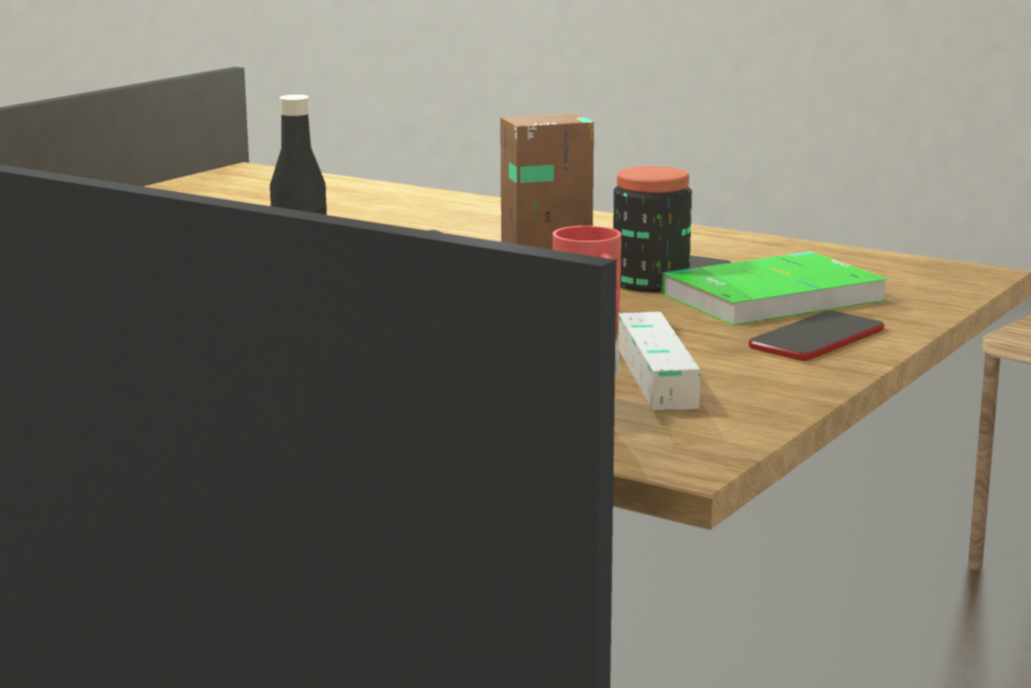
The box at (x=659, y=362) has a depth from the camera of 1.54 meters.
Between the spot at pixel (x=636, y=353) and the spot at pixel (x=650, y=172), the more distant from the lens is the spot at pixel (x=650, y=172).
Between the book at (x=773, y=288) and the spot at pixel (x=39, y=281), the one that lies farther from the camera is the book at (x=773, y=288).
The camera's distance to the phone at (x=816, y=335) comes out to 1.72 meters.
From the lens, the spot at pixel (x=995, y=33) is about 4.93 meters away.
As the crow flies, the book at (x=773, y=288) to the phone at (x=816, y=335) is 0.12 meters.
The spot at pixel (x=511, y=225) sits 2.02 meters from the camera.
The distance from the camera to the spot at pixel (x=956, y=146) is 5.03 meters.
